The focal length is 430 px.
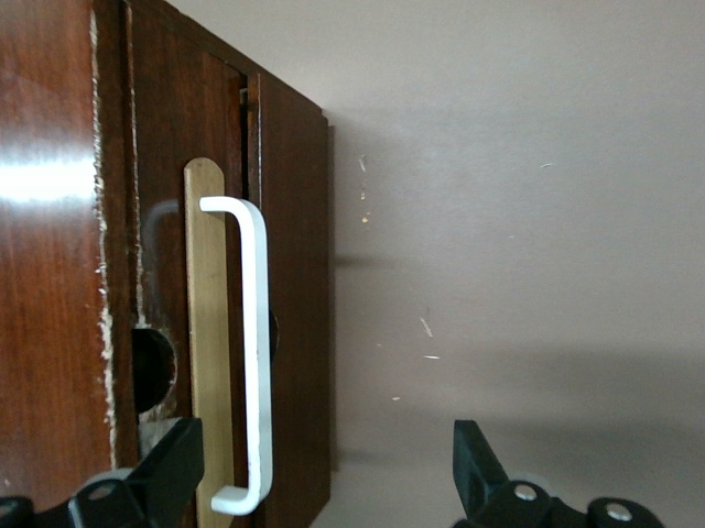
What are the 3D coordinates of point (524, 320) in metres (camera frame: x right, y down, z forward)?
(0.125, 0.038, 0.314)

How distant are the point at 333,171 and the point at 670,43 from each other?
0.245m

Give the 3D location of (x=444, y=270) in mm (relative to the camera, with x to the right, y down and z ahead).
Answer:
(69, 1, 332)

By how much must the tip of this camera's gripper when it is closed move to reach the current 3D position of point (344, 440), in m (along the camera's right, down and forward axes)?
(0.000, 0.088, 0.208)

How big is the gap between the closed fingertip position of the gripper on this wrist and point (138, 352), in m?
0.092

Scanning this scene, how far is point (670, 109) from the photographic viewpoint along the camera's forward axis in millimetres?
274

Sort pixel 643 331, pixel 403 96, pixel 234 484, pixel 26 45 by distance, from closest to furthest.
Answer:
pixel 26 45 → pixel 234 484 → pixel 643 331 → pixel 403 96

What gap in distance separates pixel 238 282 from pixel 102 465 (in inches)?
4.19

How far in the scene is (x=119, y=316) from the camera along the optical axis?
0.177m

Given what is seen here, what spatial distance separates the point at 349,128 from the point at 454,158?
90 millimetres

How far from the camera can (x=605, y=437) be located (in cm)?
30.0

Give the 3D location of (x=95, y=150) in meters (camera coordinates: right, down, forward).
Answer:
(-0.104, -0.047, 0.169)

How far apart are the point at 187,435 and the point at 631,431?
0.297m

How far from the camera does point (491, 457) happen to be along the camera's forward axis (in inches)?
4.77

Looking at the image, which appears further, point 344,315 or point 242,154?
point 344,315

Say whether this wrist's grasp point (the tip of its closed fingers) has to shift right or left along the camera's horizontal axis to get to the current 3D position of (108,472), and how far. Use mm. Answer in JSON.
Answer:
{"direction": "left", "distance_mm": 93}

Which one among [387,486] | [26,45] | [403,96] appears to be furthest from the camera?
[387,486]

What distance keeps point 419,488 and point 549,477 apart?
0.334 ft

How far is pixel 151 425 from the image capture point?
0.633ft

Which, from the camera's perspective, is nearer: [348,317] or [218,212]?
[218,212]

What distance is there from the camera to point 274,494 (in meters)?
0.277

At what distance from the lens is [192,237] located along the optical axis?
8.15 inches

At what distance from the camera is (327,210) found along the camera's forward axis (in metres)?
0.350

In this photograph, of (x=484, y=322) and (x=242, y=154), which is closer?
(x=242, y=154)

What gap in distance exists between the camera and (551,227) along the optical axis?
304mm

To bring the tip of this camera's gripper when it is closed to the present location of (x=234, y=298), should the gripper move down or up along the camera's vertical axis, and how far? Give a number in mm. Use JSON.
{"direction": "up", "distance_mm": 46}

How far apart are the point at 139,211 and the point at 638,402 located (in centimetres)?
32.9
